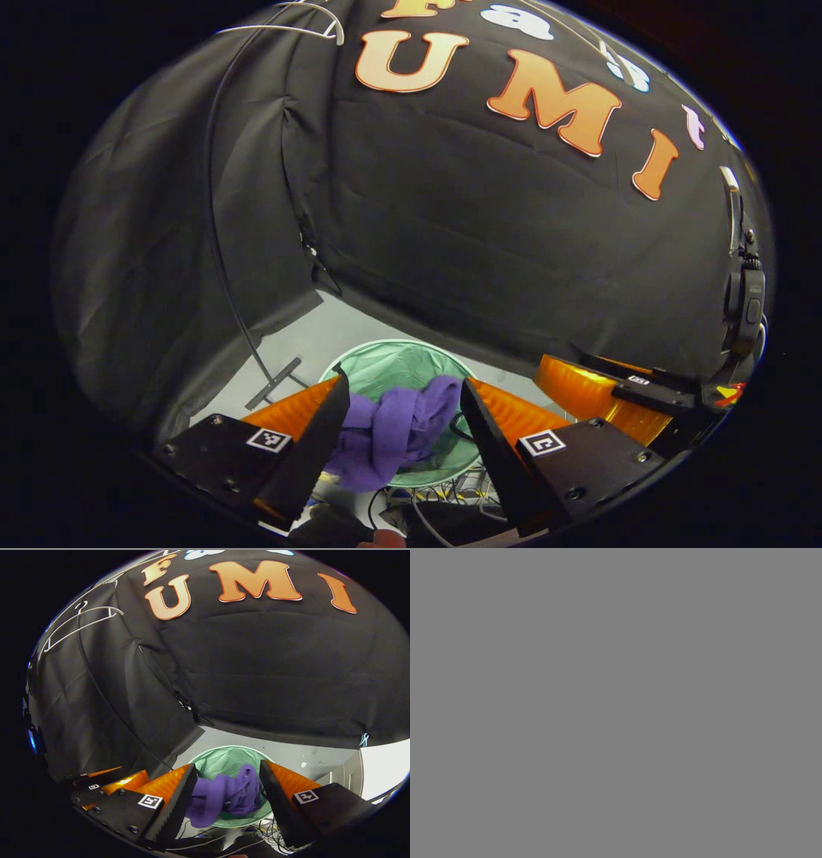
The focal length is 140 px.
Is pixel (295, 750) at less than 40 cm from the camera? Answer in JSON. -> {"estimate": false}
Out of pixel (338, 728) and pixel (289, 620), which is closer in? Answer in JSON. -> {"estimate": "pixel (289, 620)"}
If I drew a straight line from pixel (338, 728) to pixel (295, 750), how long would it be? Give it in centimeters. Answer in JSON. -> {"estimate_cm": 35.8}
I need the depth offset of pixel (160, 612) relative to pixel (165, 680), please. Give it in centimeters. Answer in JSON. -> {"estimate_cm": -37.3}
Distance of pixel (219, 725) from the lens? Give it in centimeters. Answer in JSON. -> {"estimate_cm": 108.8}
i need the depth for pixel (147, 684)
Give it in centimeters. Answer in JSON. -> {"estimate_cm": 90.0}
